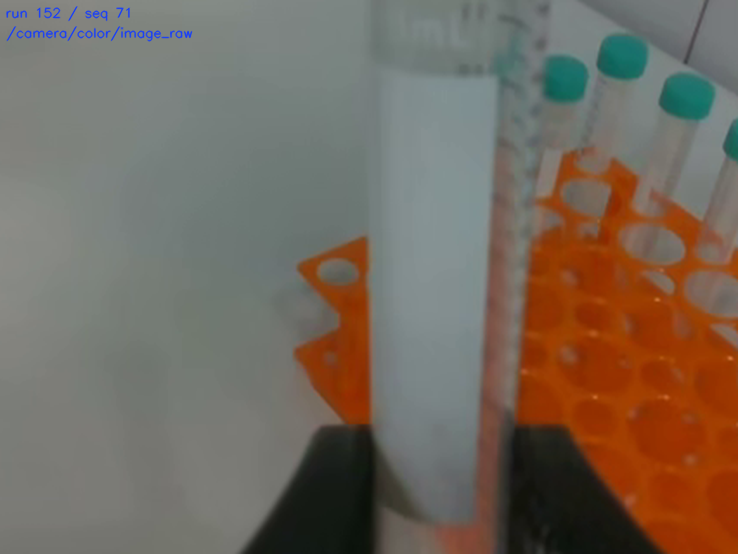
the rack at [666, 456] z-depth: 0.385 m
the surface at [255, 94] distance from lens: 0.609 m
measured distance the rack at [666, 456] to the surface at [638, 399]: 0.022 m
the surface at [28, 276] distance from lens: 0.482 m
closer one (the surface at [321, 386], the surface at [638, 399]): The surface at [638, 399]
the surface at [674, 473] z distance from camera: 0.369 m
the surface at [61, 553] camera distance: 0.099 m
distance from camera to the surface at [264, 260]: 0.506 m
